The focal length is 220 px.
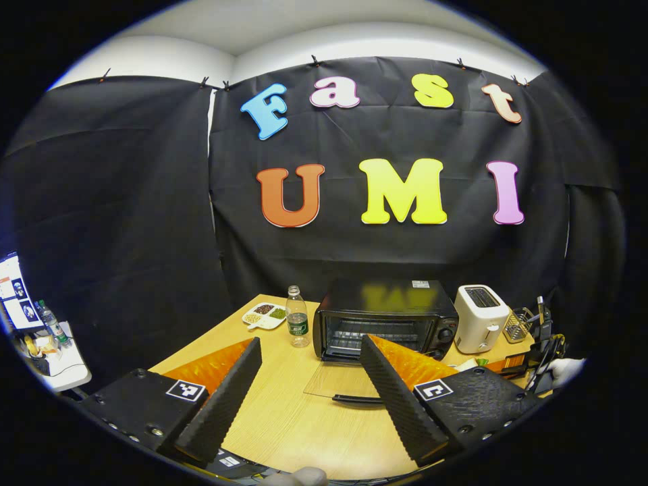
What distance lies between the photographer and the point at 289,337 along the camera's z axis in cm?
59.2

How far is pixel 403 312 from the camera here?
0.405 m

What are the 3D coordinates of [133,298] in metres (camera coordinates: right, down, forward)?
(-0.746, 0.241, 0.568)

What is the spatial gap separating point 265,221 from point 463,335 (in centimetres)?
87.9

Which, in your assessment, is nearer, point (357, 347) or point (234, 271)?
point (357, 347)

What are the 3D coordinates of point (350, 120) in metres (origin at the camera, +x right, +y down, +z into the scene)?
(0.117, -0.578, 0.758)

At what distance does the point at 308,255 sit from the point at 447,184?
669 millimetres

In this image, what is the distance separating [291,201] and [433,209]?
578 millimetres

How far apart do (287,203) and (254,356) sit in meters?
0.821

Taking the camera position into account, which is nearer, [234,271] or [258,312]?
[258,312]

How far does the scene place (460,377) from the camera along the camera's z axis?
0.211ft

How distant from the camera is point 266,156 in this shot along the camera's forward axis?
0.867 m

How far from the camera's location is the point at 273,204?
2.938 ft

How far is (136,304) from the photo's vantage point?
578 mm

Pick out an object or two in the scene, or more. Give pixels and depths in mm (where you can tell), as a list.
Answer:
- water bottle [296,325]
- black electric oven [387,317]: 406 mm
- divided snack dish [264,315]: 678 mm

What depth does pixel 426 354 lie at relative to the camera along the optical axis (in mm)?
392

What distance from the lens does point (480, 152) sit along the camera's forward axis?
64.6cm

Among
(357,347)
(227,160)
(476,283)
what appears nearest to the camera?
(357,347)
